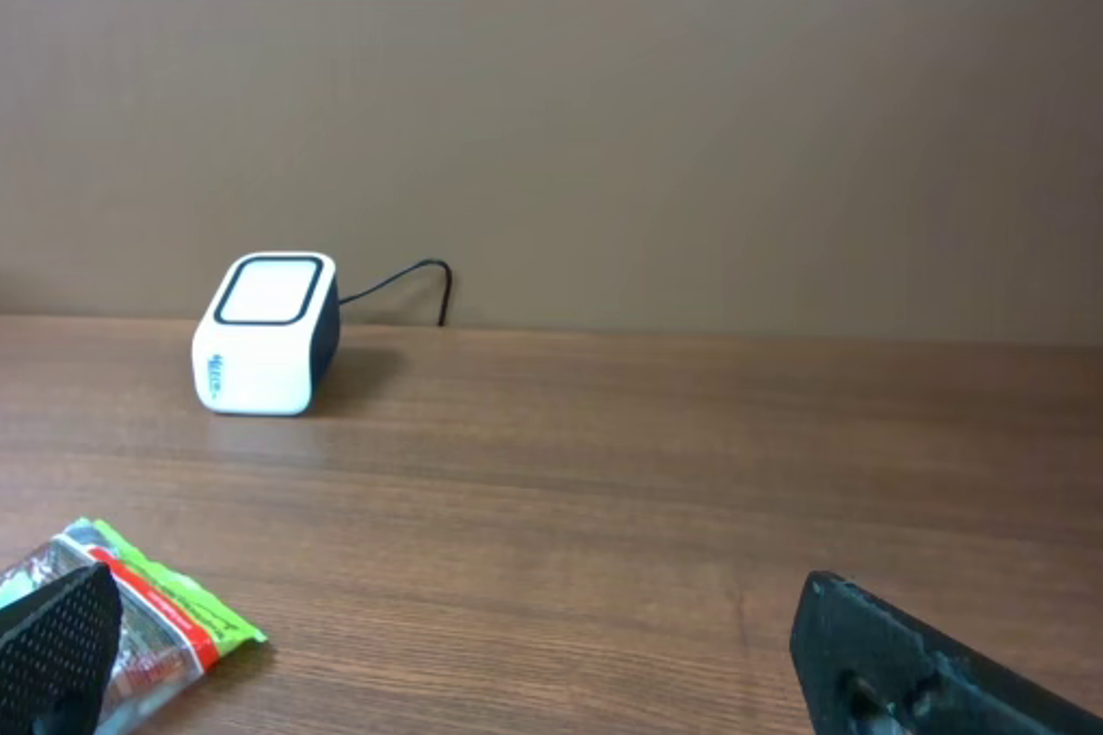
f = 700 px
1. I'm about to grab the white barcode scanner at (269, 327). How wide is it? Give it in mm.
About 103 mm.
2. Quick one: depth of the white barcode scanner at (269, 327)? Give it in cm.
About 50.3 cm.
